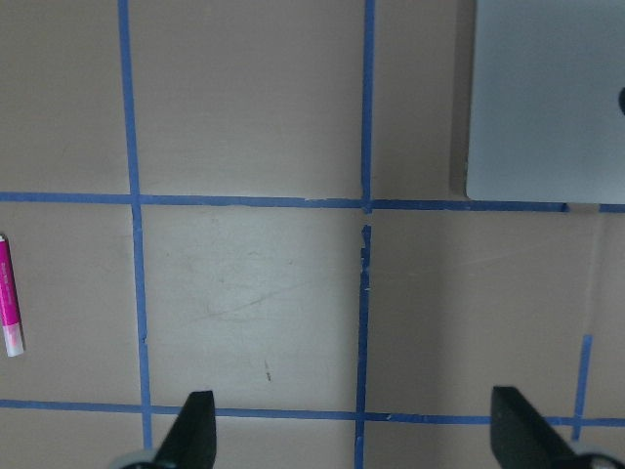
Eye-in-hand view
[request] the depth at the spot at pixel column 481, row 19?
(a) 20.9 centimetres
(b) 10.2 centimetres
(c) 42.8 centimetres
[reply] c
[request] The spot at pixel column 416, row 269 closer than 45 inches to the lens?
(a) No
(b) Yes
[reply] b
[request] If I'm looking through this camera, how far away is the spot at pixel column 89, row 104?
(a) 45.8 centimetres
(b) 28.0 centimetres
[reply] a
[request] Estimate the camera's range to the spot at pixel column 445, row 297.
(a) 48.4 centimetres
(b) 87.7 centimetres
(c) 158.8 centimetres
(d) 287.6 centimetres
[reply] a
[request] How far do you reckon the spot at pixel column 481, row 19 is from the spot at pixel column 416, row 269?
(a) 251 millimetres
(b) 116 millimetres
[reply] a
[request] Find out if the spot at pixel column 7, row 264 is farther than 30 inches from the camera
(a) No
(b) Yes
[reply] a
